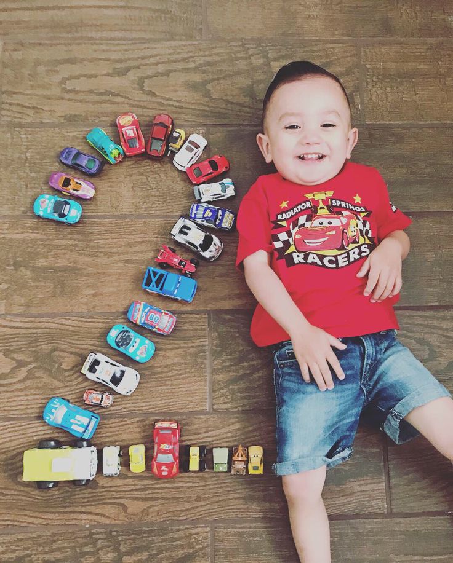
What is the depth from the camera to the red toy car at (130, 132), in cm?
118.6
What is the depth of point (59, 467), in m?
1.045
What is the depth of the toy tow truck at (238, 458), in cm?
108.0
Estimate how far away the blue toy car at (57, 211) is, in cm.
114.9
